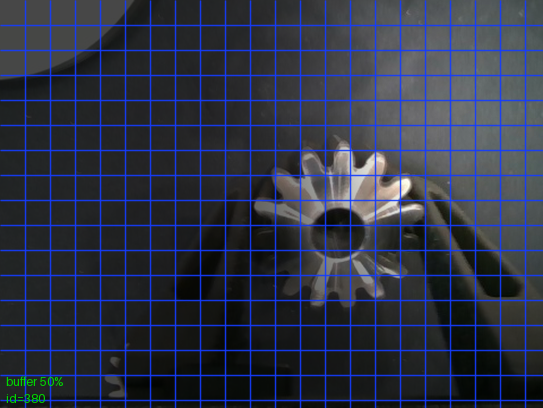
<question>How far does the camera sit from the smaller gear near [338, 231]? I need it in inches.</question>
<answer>4.5 inches</answer>
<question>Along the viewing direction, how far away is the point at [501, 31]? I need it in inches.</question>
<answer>4.4 inches</answer>
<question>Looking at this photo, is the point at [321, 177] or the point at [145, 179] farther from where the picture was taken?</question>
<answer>The point at [145, 179]</answer>
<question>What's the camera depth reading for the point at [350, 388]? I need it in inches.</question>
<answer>6.2 inches</answer>
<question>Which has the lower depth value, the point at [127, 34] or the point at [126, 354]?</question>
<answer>The point at [126, 354]</answer>
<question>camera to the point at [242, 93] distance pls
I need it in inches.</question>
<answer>4.8 inches</answer>
